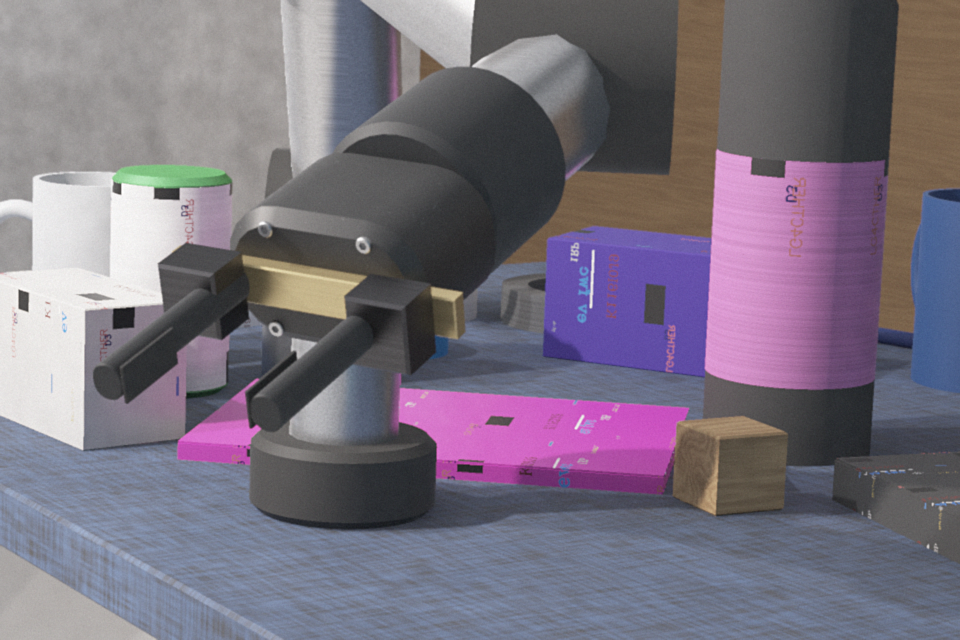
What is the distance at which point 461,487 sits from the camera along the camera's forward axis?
48.84 inches

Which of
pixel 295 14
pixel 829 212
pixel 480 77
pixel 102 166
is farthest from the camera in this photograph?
pixel 102 166

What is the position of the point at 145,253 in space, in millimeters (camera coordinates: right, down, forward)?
(-181, -36, 1399)

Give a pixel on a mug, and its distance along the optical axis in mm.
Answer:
(937,292), 1518 mm

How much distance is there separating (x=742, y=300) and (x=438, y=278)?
55.8cm

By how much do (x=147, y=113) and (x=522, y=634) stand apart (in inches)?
171.09

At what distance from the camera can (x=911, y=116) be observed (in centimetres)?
467.6

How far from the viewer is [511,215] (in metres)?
0.816

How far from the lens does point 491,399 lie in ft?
4.600

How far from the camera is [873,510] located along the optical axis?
120.6cm

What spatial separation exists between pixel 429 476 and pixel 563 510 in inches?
2.78

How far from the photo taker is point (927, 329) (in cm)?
152.8

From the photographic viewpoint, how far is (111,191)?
1.420m

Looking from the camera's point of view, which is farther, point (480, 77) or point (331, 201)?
point (480, 77)

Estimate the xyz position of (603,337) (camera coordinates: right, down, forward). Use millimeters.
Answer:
(74, 11, 1558)

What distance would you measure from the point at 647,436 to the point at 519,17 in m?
0.469

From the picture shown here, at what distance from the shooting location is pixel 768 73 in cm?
128.4

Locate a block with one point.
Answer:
(730, 465)

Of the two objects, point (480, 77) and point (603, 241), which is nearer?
point (480, 77)
